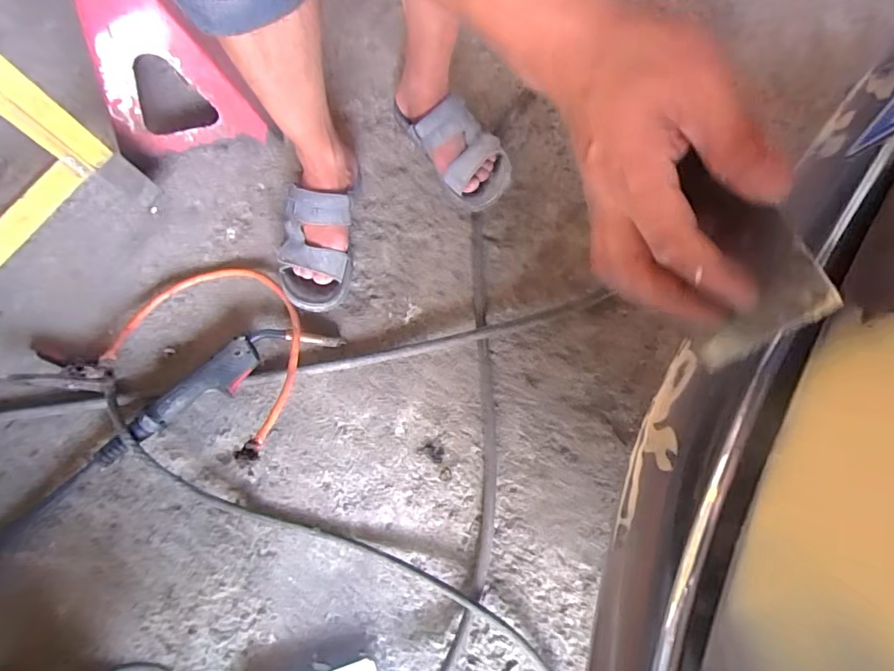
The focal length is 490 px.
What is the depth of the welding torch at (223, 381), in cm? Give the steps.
Endpoints: (95, 457), (331, 337)
Real size ≈ 37.1 cm
Size in the image = √((331 - 95)² + (457 - 337)²) = 265 px
Distance from the camera = focal length × real size / size in the image = 490 × 37.1 / 265 = 68.6 cm
